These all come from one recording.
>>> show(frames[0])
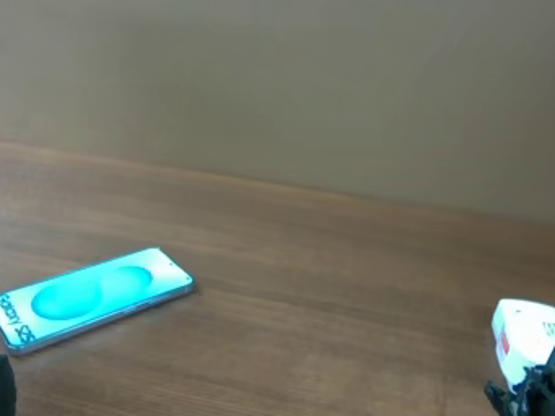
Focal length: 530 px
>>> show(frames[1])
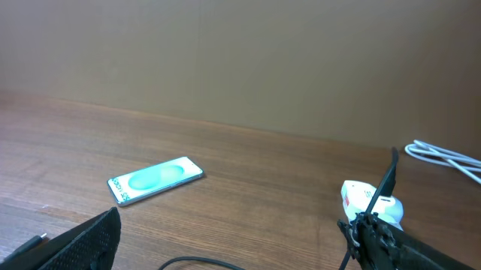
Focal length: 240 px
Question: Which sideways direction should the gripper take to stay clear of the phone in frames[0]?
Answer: right

